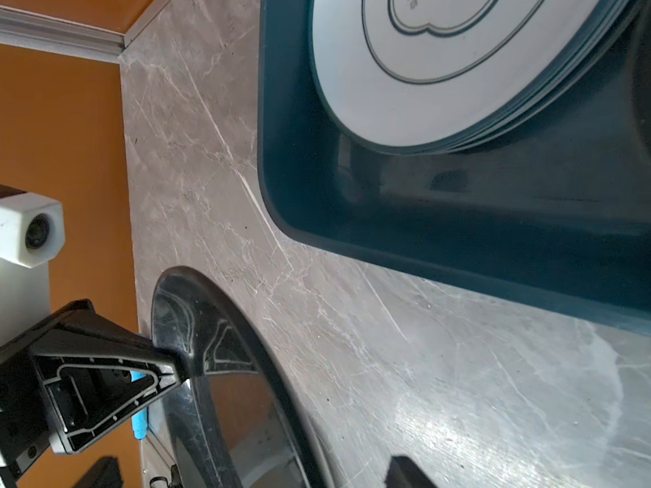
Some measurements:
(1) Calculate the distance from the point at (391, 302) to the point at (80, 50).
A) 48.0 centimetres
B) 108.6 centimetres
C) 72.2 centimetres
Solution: C
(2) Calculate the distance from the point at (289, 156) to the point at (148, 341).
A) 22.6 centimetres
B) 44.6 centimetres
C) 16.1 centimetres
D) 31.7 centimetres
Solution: C
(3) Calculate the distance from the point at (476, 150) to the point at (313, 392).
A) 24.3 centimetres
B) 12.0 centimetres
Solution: A
